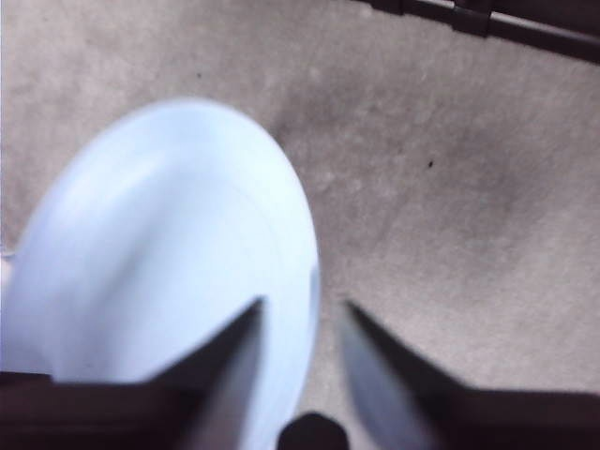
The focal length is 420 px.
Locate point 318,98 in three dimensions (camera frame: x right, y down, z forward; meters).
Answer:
(0.008, -0.097, 0.328)

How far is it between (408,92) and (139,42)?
0.851 ft

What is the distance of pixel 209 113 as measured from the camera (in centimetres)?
23.2

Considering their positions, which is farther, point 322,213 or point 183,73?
point 183,73

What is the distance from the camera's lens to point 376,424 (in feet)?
0.297

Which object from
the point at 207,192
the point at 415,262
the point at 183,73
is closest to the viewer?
the point at 207,192

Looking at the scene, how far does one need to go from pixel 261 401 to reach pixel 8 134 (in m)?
0.456

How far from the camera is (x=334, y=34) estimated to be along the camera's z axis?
321 mm

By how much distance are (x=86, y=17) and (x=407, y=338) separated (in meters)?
0.429

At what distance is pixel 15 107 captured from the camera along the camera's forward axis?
47.2cm

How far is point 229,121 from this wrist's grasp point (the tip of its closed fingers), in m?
0.144

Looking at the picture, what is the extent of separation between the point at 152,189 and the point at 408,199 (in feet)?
0.565

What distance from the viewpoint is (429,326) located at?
0.984 ft

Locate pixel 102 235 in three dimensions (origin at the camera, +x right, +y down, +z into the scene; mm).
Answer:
(-120, 7, 249)

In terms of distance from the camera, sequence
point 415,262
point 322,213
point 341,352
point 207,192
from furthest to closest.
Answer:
1. point 322,213
2. point 415,262
3. point 207,192
4. point 341,352

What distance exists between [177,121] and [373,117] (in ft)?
0.472

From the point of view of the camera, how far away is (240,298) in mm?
231

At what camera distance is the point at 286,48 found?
0.337 m

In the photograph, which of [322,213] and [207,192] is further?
[322,213]

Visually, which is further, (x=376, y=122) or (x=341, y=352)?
(x=376, y=122)

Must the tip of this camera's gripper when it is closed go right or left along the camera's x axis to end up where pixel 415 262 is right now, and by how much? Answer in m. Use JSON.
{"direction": "right", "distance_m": 0.076}

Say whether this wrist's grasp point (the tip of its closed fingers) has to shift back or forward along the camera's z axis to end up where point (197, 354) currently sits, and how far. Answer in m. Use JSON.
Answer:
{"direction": "back", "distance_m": 0.033}

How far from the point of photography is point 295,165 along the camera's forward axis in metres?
0.337

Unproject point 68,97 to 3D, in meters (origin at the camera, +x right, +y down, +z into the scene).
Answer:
(-0.245, -0.130, 0.437)

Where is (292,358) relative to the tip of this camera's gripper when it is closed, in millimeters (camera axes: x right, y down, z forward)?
(-9, 36, 83)

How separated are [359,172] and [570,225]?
0.462 ft

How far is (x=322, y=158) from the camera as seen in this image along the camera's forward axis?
1.077 feet
